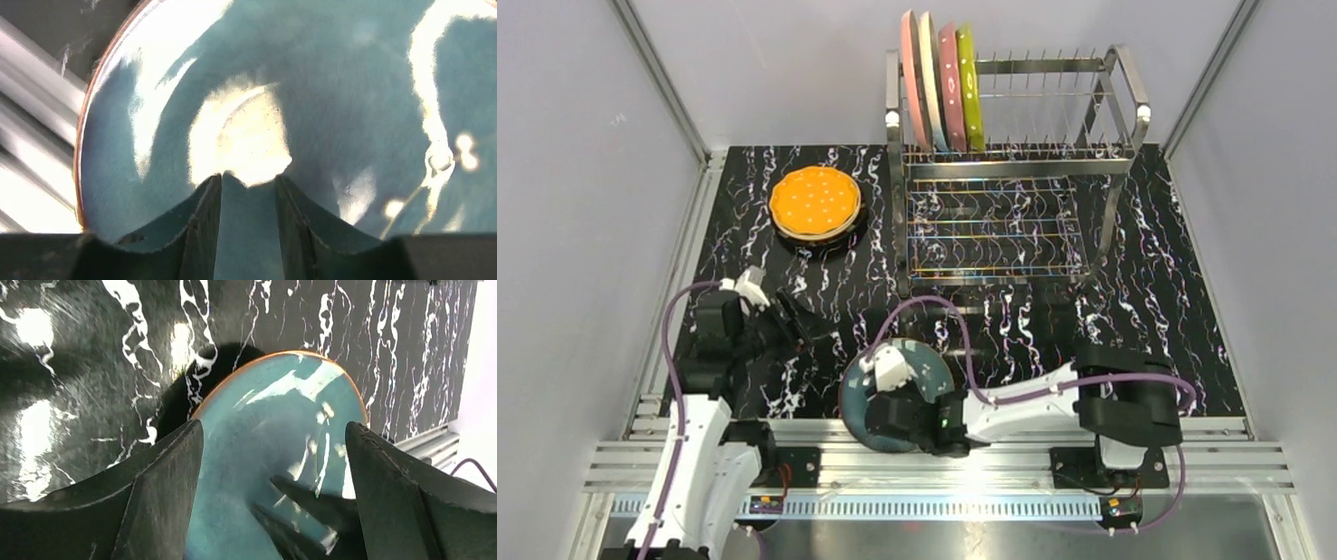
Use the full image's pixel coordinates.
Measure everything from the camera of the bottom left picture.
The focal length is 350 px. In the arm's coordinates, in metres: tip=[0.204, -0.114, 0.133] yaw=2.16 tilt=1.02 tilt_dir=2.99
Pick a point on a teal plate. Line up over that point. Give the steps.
Teal plate: at (270, 401)
Where the gripper would land: (136, 381)
Error right in the picture ≈ 0.105 m
Error up in the picture ≈ -0.030 m
Picture right, in the arm's axes = (cos(yaw), sin(yaw)) = (cos(2.16), sin(2.16)) = (-0.556, 0.831)
Picture up, in the arm's axes = (-sin(yaw), cos(yaw)) = (-0.831, -0.556)
Move = error right · picture right + error up · picture up = 0.105 · (-0.556, 0.831) + (-0.030) · (-0.831, -0.556) = (-0.033, 0.104) m
Goal = tip + move = (0.204, -0.114) + (-0.033, 0.104) = (0.171, -0.010) m
Distance to move = √((-0.033)² + 0.104²) = 0.109 m
Lined up to begin with (within 0.02 m)? 0.109 ≥ 0.02, so no
